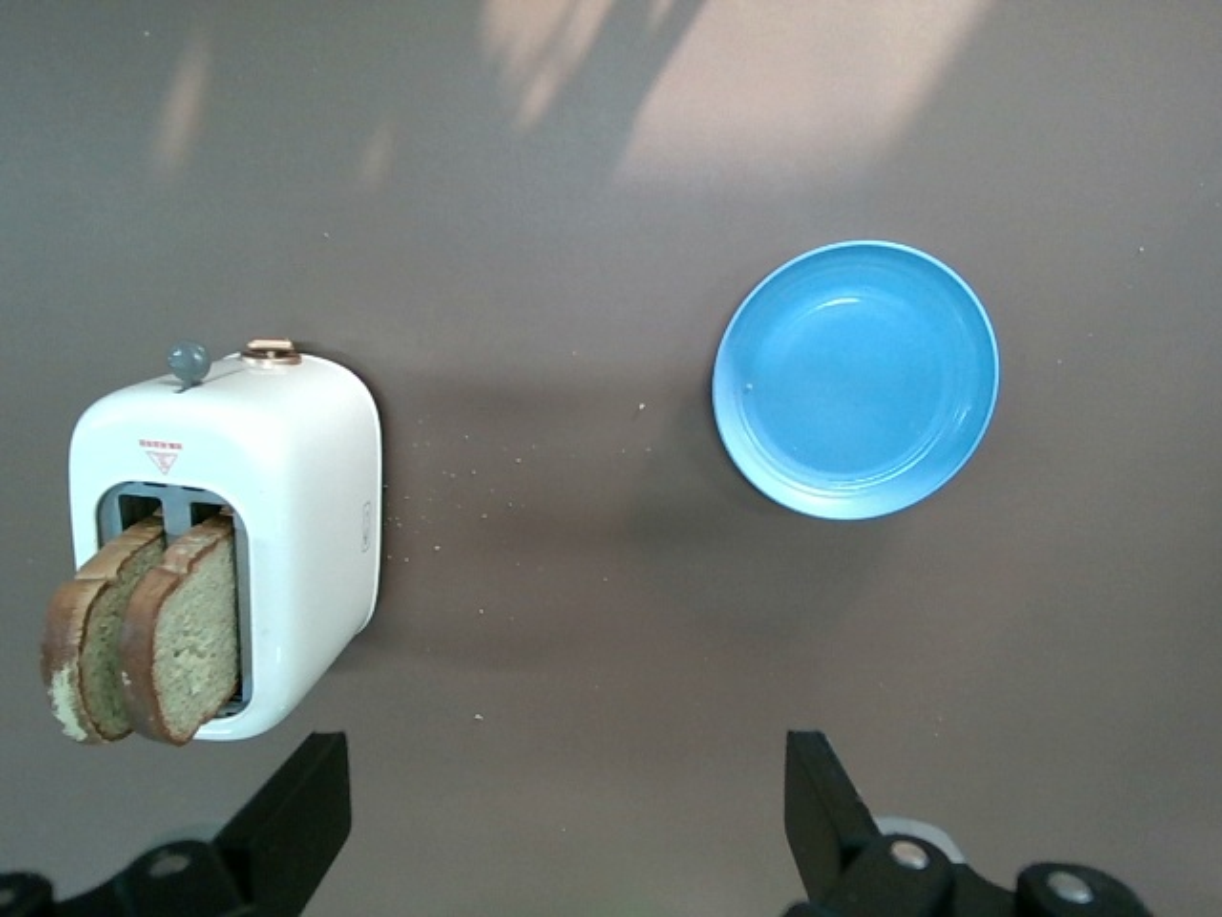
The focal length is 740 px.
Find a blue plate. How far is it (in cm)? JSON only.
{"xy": [856, 379], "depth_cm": 53.7}
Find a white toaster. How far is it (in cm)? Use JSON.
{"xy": [287, 488], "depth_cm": 42.4}
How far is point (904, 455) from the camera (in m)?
0.547
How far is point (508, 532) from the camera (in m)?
0.588
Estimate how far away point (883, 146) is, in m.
0.501
